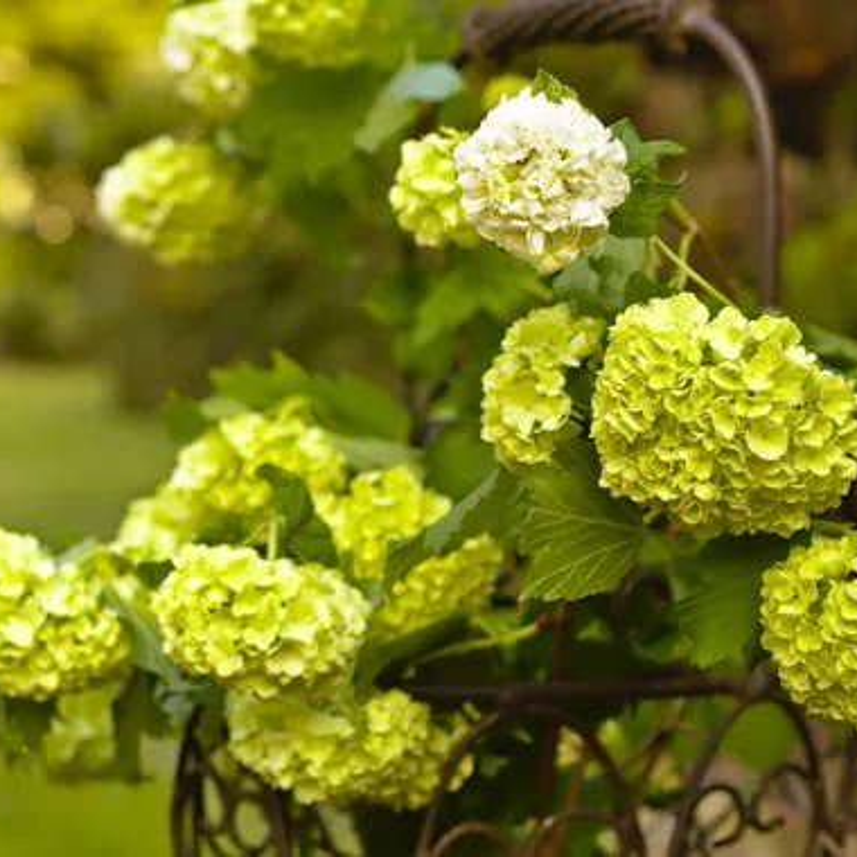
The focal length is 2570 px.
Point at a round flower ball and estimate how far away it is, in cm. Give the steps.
Location: (722, 420)
Endpoints: (603, 366), (853, 479)
Size in the image = √((853 - 603)² + (479 - 366)²) = 274 px
Actual size ≈ 7.6 cm
Depth = focal length × actual size / size in the image = 2570 × 7.6 / 274 = 71.3 cm
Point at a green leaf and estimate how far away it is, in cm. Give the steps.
Location: (576, 528)
Endpoints: (569, 440), (580, 596)
Size in the image = √((580 - 569)² + (596 - 440)²) = 156 px
Actual size ≈ 4.6 cm
Depth = focal length × actual size / size in the image = 2570 × 4.6 / 156 = 75.8 cm
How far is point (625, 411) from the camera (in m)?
0.716
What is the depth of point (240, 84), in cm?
94.5
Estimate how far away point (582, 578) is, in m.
0.755
